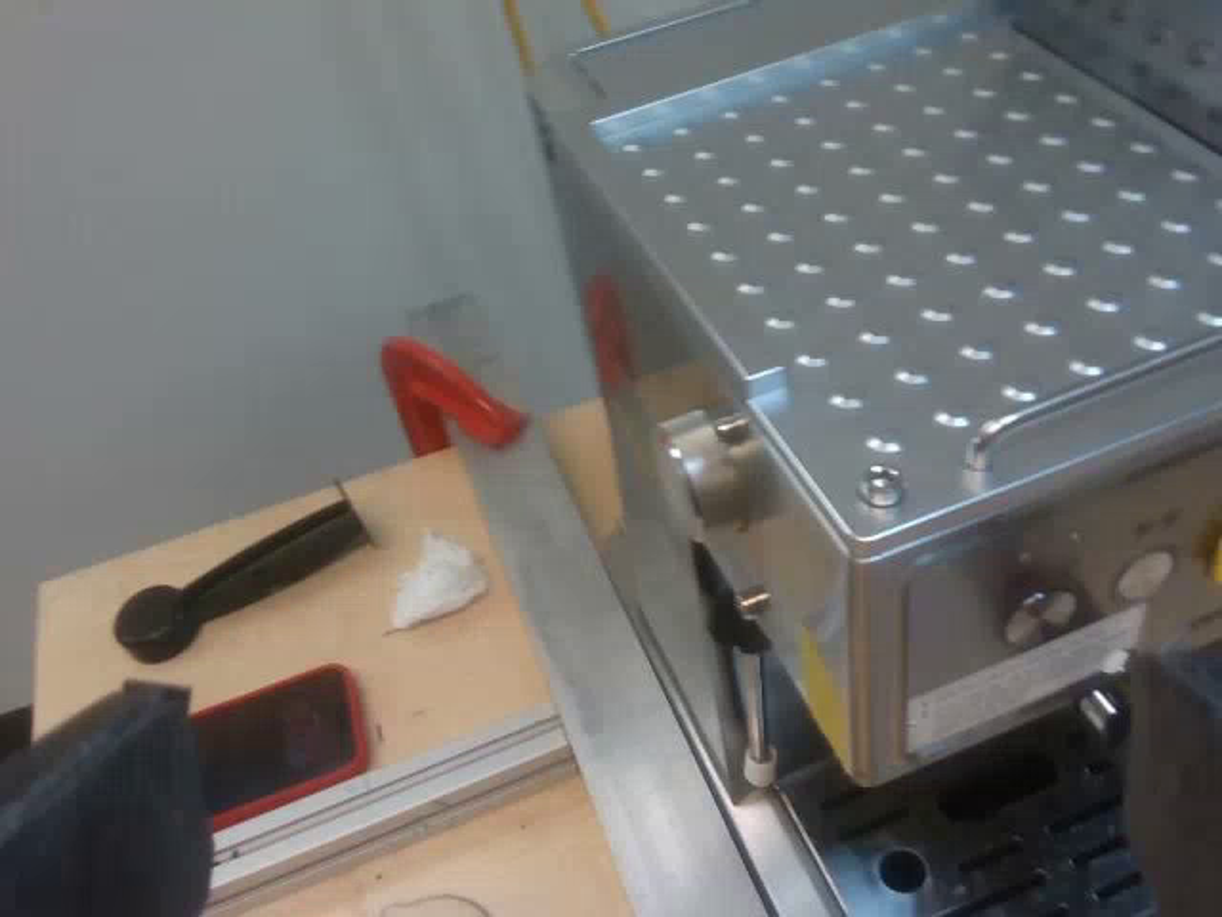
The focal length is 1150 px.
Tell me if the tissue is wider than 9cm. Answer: No
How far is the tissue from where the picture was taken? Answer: 66.1cm
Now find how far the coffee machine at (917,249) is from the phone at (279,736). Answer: 44.4cm
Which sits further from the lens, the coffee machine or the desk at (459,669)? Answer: The desk
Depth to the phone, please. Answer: 61.2cm
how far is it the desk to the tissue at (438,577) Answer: 5.4cm
